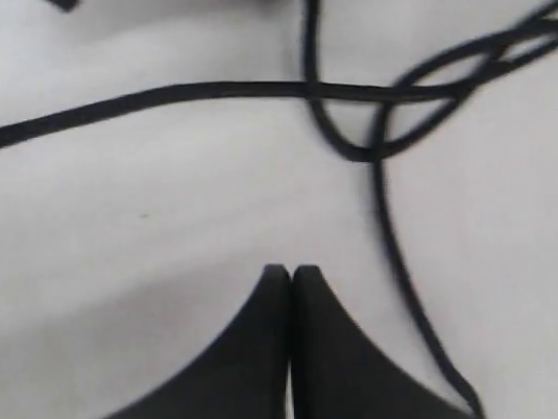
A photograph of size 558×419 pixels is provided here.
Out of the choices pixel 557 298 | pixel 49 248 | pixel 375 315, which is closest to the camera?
pixel 49 248

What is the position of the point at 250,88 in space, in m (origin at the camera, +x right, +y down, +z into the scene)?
(-0.011, -0.048, 0.200)

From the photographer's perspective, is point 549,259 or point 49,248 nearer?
point 49,248

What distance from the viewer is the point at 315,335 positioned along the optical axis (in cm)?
8.6

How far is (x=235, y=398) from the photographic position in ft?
0.216

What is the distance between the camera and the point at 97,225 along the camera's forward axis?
0.196m

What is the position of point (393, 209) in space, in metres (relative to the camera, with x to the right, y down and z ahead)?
(0.052, 0.000, 0.234)

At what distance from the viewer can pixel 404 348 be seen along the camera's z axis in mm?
251

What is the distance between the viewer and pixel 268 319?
91 mm

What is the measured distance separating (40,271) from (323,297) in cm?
13.4

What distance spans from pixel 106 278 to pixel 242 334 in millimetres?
130

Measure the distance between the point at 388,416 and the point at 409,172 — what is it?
0.181 m

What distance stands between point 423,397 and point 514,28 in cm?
21.3

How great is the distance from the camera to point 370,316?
0.794ft

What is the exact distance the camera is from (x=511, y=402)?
0.915ft

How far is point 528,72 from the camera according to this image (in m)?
0.240

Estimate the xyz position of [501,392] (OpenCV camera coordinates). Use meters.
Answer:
(0.114, 0.094, 0.275)

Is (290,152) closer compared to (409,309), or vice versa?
(290,152)

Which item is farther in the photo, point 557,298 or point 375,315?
point 557,298

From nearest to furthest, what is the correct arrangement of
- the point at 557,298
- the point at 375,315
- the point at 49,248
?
the point at 49,248 → the point at 375,315 → the point at 557,298

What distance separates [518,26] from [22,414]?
0.262 m

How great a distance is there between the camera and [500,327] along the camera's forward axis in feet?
0.878
